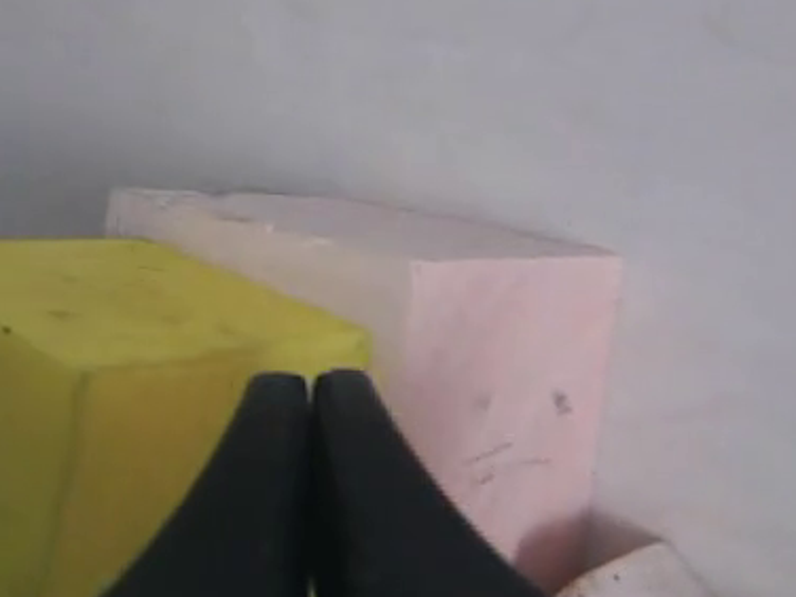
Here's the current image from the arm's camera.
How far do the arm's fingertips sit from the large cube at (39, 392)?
1.5 inches.
